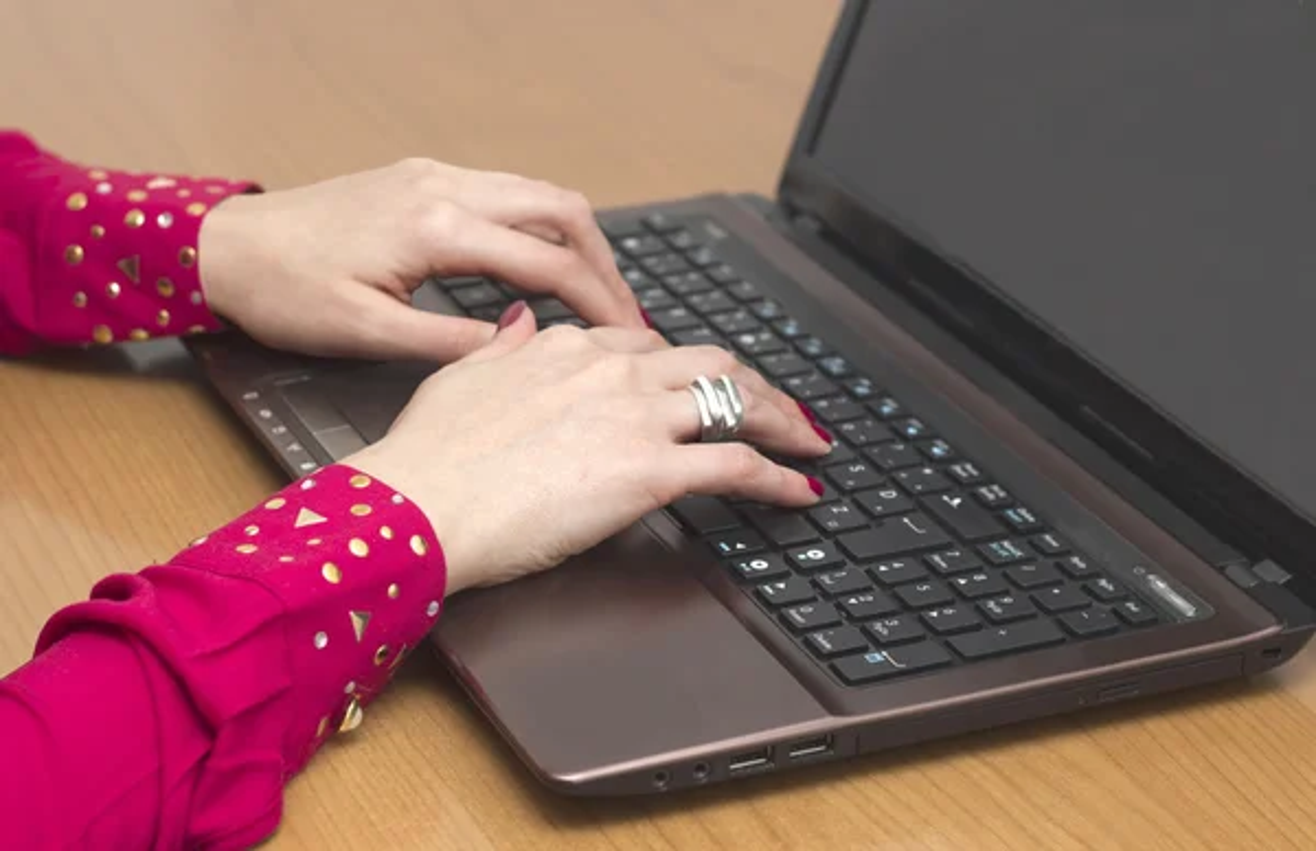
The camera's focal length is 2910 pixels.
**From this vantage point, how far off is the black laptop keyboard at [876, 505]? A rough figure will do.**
41 in

